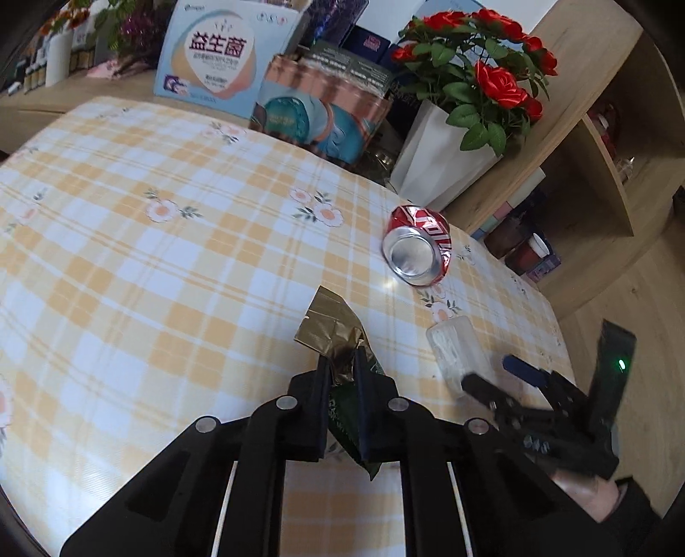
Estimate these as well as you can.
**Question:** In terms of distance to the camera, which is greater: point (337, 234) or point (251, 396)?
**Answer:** point (337, 234)

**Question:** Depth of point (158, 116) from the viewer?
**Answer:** around 10.3 in

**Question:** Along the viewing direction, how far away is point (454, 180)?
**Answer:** around 15.8 in

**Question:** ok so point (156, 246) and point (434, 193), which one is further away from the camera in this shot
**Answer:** point (434, 193)

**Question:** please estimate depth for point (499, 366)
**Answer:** around 11.4 in

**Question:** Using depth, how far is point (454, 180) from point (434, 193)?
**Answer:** around 1.8 in

